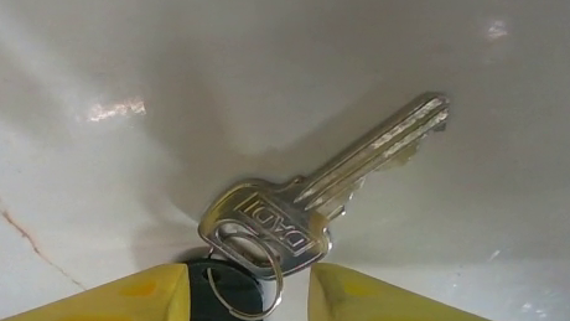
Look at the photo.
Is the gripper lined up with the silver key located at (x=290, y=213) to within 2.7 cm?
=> Yes.
